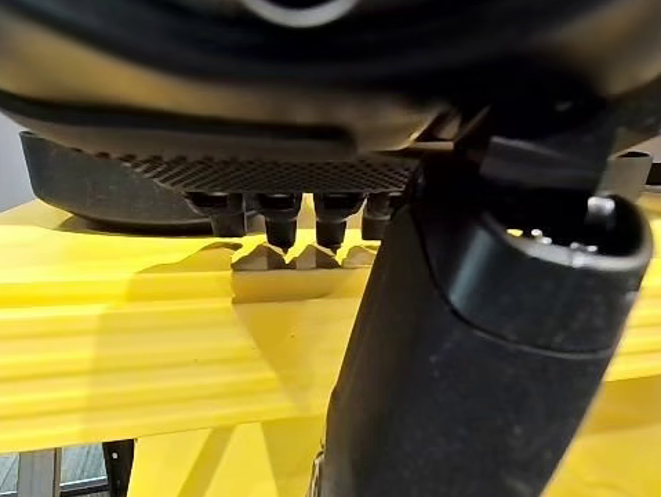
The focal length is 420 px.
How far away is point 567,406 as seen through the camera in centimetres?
6.2

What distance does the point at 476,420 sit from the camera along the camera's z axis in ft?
0.207

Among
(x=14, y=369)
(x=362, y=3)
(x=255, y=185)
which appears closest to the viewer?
(x=362, y=3)

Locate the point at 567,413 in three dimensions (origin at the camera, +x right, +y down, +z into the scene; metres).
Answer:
(0.035, 0.025, 0.063)

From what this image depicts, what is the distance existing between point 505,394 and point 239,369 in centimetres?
9.0

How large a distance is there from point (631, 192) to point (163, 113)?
0.290 meters

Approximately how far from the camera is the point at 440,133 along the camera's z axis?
0.209 feet

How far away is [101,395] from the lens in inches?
5.04

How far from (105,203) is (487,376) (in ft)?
0.610

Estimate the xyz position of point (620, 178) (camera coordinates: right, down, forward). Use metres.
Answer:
(0.170, -0.041, 0.256)

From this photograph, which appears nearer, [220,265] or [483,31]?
[483,31]

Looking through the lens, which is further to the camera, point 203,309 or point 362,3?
point 203,309

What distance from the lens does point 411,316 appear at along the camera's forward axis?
0.063 metres

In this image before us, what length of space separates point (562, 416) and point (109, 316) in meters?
0.119

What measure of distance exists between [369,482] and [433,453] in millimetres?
14

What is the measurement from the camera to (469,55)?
5.1 centimetres

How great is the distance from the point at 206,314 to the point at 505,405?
9.1 centimetres

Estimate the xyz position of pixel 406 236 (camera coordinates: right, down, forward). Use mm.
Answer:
(12, -2, 68)

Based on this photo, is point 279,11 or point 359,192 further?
point 359,192

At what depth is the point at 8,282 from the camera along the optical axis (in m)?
0.123

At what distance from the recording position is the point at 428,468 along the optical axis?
0.220ft

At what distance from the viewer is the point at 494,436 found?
0.064 m

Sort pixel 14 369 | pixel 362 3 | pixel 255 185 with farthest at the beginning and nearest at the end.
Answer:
pixel 14 369, pixel 255 185, pixel 362 3
